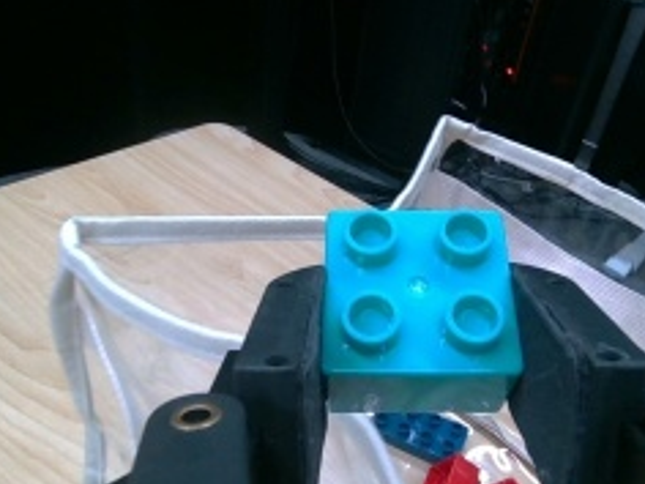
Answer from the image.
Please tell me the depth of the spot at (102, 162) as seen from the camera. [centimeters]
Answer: 65.2 centimeters
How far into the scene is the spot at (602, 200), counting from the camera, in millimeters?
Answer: 296 millimeters
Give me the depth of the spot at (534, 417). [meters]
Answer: 0.084 meters
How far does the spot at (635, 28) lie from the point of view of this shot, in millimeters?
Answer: 1796 millimeters
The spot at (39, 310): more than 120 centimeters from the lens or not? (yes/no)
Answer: No
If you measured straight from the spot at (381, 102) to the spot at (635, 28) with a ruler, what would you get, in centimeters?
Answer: 84.2 centimeters
